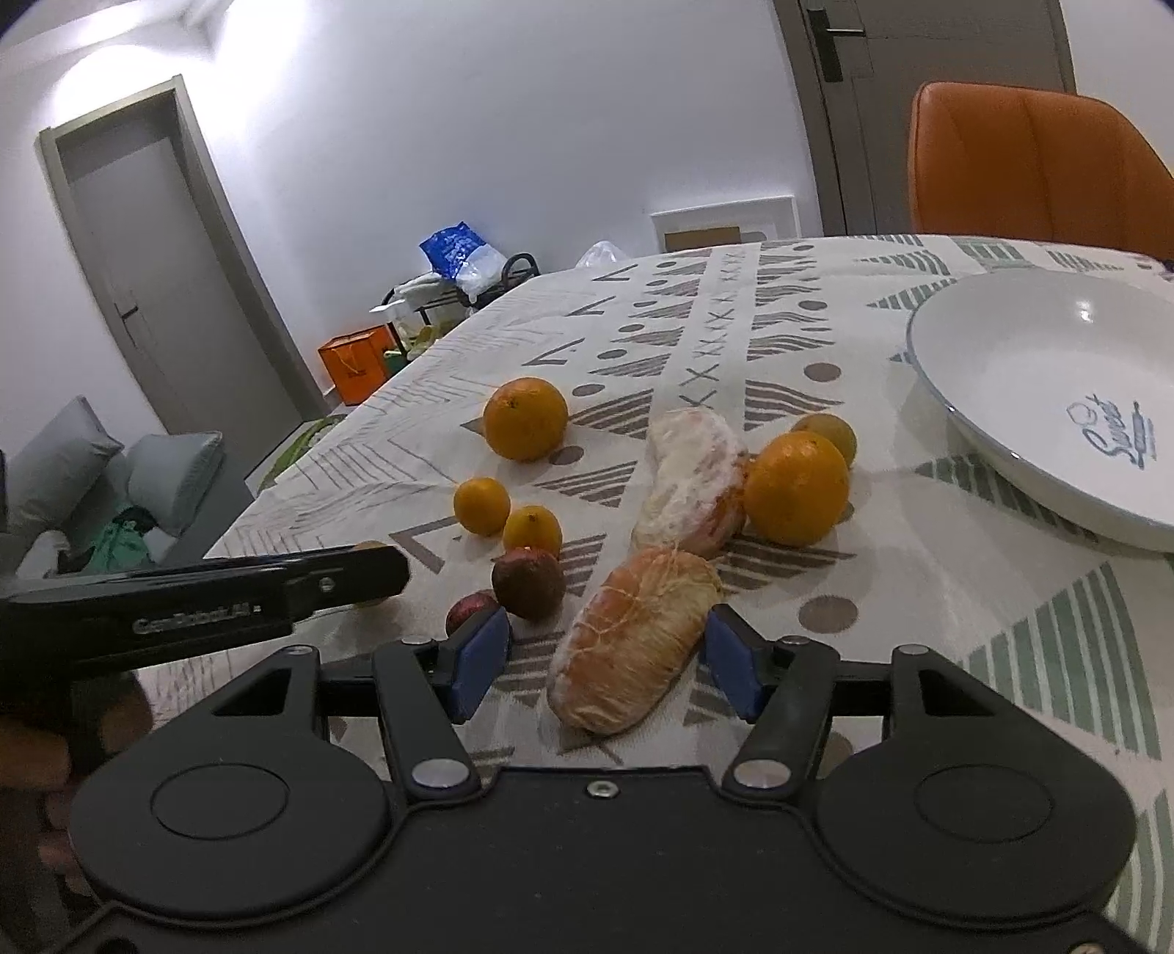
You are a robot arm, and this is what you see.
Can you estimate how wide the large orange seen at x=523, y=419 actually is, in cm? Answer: 4.3cm
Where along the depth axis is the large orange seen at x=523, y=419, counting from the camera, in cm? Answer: It's roughly 26.5cm from the lens.
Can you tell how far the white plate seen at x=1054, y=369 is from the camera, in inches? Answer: It's roughly 8.0in from the lens.
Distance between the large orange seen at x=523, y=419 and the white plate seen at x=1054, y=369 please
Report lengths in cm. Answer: They're about 27.7cm apart.
